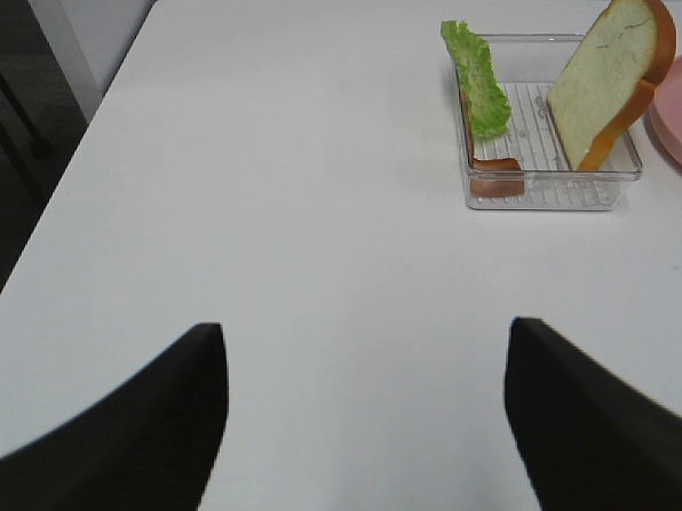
### How far forward must the end effector still travel before its fingertips draw even with the lettuce?
around 42.0 cm

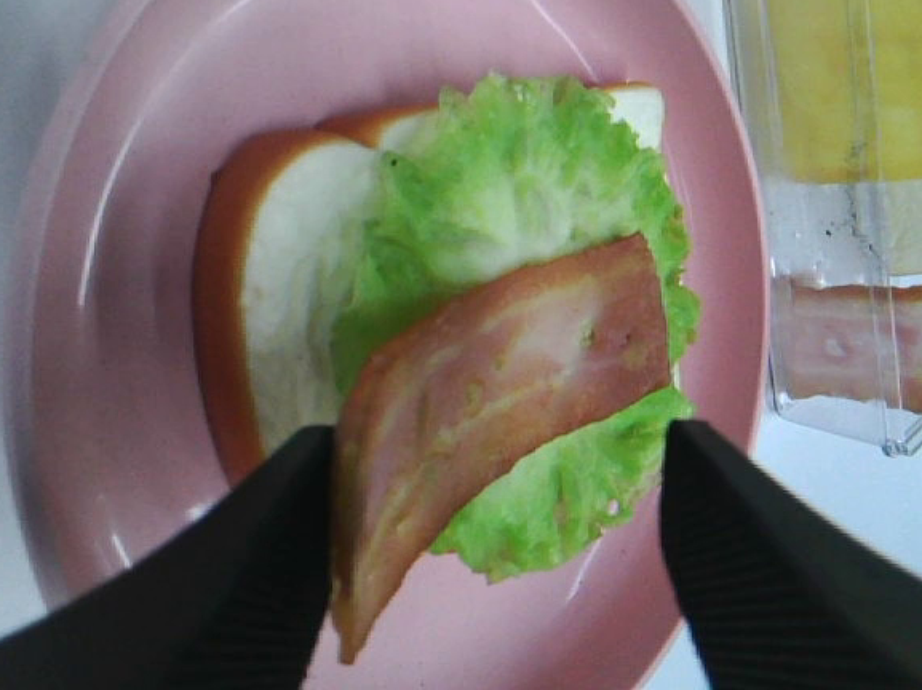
### How far forward must the end effector still travel before its fingertips draw even with the plate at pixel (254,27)?
around 6.4 cm

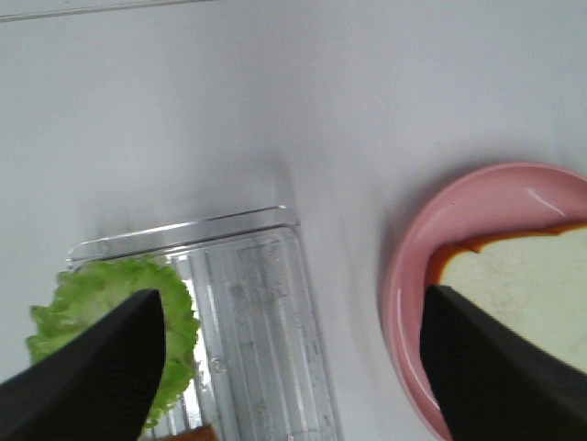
### How far forward must the end effector still travel before its fingertips draw even with the plate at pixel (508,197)?
around 20.9 cm

